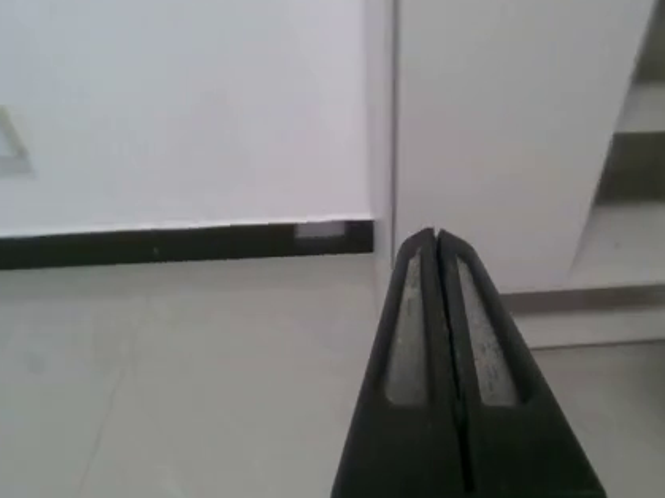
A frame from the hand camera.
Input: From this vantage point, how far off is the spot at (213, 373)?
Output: 68.6 cm from the camera.
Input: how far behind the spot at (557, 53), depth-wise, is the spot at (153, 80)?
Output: The gap is 25.6 cm.
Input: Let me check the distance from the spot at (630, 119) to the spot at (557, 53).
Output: roughly 18.8 cm
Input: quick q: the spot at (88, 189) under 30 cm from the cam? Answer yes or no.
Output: no
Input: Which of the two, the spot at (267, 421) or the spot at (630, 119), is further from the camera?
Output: Looks like the spot at (267, 421).
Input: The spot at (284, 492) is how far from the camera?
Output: It's 56.2 cm away.
